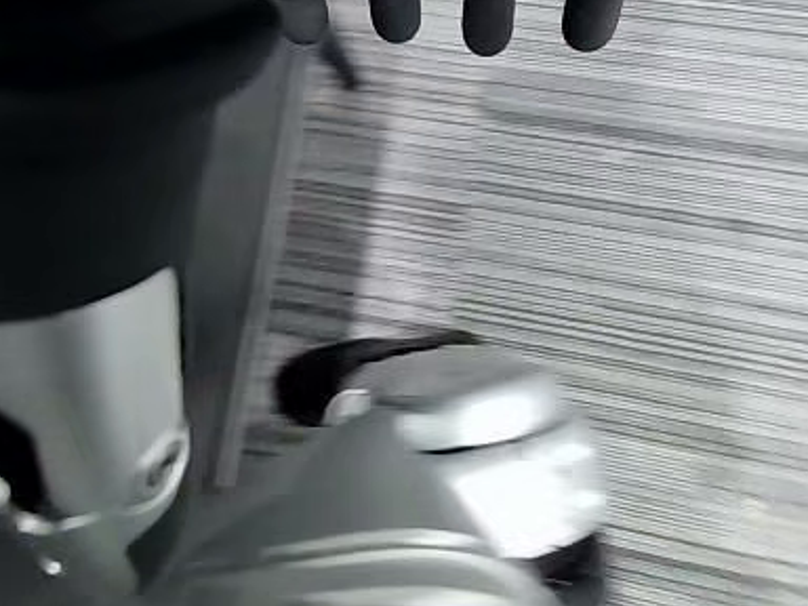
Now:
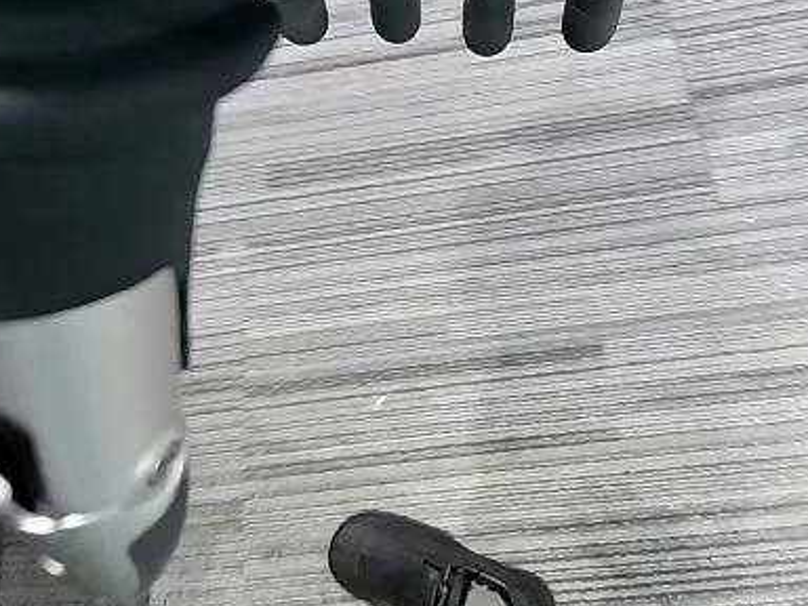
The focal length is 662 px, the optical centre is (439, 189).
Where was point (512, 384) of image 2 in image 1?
[757, 171]
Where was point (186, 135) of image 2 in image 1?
on the gripper
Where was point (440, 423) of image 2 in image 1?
[675, 189]
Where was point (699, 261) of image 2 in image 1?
out of view
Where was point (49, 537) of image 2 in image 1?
on the gripper
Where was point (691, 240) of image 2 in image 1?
out of view
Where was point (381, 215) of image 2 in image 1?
out of view
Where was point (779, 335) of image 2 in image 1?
out of view
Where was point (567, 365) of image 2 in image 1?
out of view
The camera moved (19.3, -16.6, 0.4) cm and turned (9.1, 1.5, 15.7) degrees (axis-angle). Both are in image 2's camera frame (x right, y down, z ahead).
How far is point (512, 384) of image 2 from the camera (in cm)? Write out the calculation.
Match in image 1: (757, 171)
Lens distortion: small
Without the rotation = (757, 171) rotated by (-9.1, -1.5, -15.7) degrees = (733, 193)
Shift in x = 733 - 512 = 221 px
Pixels from centre = 733 - 439 = 294 px
Depth = (focal length · move right - pixels from centre · move ahead) / shift = (662 · 19.3 - 294 · 0.4) / 221 = (12776.6 - 117.6) / 221 = 12659 / 221 = 57.3 cm
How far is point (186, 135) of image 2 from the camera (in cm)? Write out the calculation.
Match in image 1: it moves with the camera, so can't triangulate
Depth ≈ 6.6 cm
